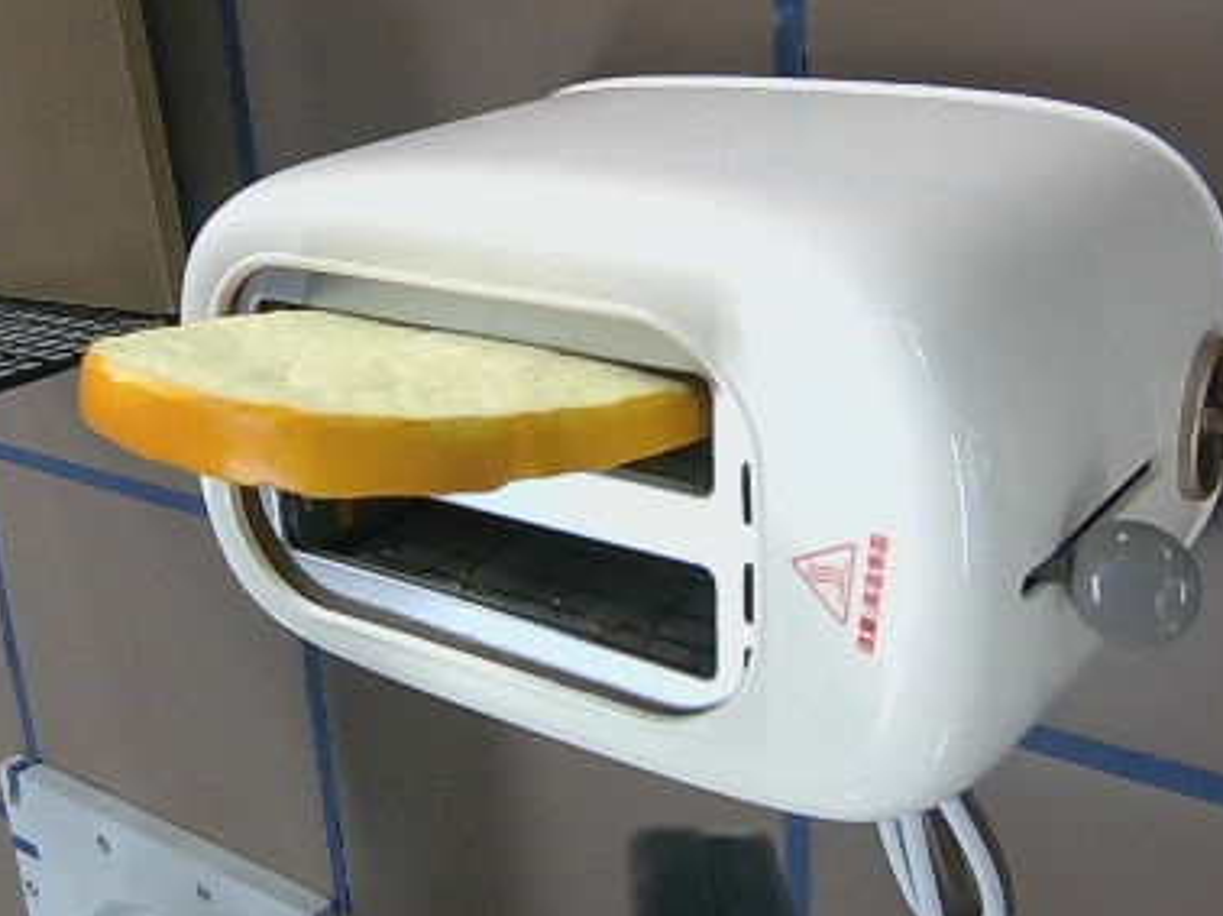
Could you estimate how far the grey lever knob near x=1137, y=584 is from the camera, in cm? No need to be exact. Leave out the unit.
28
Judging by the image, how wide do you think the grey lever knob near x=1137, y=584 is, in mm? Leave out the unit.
23
